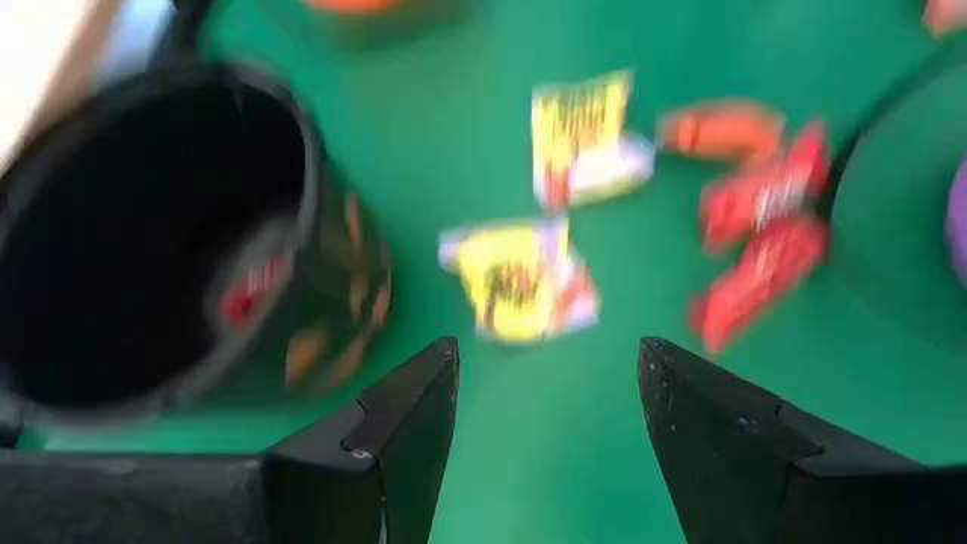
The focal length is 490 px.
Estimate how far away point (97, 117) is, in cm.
24.5
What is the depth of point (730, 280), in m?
0.269
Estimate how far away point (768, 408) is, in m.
0.070
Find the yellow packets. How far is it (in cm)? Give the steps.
Position in the image: (522, 280)
Edge pixels: (464, 290), (586, 270)
Apparent size = √((586 - 464)² + (290 - 270)²) = 124 px
Real size ≈ 7.4 cm
Depth = focal length · real size / apparent size = 490 · 7.4 / 124 = 29.2 cm
